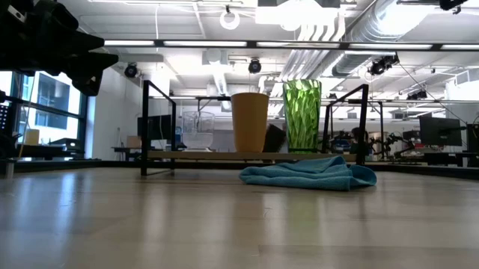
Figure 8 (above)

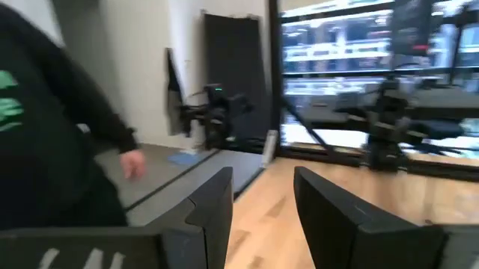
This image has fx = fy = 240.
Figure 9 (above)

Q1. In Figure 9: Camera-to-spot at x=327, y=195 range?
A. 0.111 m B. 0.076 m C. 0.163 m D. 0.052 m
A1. B. 0.076 m

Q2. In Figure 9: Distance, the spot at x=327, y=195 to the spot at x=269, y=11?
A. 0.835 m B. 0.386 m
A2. A. 0.835 m

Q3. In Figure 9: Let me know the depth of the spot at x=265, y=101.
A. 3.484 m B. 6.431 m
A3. A. 3.484 m

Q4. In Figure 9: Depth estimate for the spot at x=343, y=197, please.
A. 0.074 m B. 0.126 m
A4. A. 0.074 m

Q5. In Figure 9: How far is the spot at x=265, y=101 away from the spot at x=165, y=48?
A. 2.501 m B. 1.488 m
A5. B. 1.488 m

